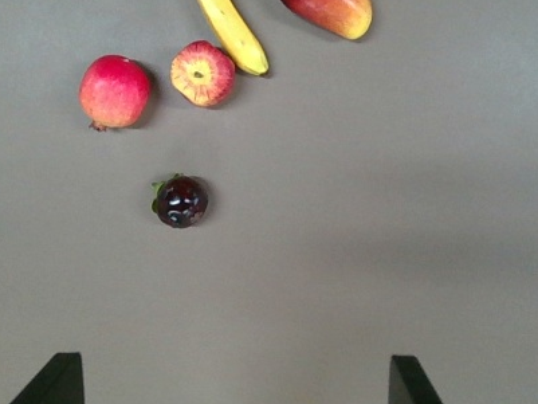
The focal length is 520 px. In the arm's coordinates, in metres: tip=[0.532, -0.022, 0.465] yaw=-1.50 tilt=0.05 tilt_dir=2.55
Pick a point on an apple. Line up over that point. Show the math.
Apple: pixel (201, 73)
Going straight down, the gripper lands at: (273, 186)
Gap right in the image ≈ -0.071 m
Gap up in the image ≈ 0.131 m
Image right, in the arm's axes = (cos(yaw), sin(yaw)) = (cos(-1.50), sin(-1.50)) = (0.071, -0.997)
Image up, in the arm's axes = (-sin(yaw), cos(yaw)) = (0.997, 0.071)
Move = gap right * image right + gap up * image up = -0.071 * (0.071, -0.997) + 0.131 * (0.997, 0.071) = (0.126, 0.080) m
Target = tip + move = (0.532, -0.022) + (0.126, 0.080) = (0.658, 0.058) m
Distance to move = sqrt(0.126^2 + 0.080^2) = 0.149 m
Lined up before moving (within 0.02 m)? 0.149 >= 0.02, so no
